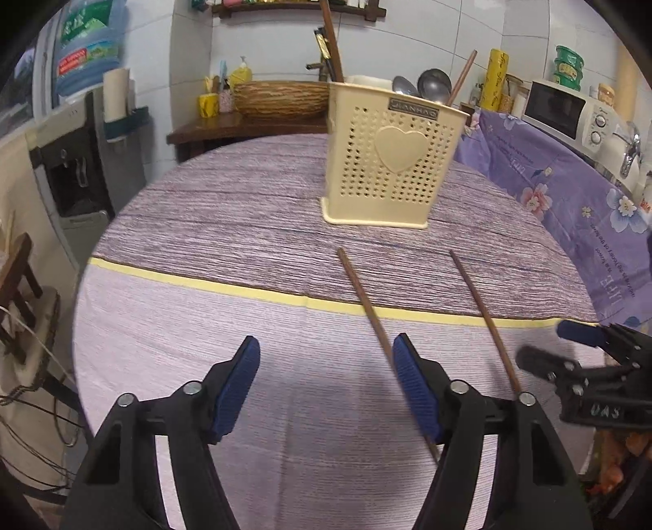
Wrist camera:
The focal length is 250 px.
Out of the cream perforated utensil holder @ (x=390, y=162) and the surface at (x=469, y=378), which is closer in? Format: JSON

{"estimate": "surface at (x=469, y=378)"}

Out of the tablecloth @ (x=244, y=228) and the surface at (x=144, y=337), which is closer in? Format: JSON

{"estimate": "surface at (x=144, y=337)"}

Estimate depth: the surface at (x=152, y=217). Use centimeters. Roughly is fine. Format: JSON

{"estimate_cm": 26}

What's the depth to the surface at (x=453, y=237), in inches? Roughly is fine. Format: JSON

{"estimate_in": 11}

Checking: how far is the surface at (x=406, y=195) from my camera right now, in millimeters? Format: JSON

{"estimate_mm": 261}

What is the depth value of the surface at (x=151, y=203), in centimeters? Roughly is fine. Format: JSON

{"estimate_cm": 29}

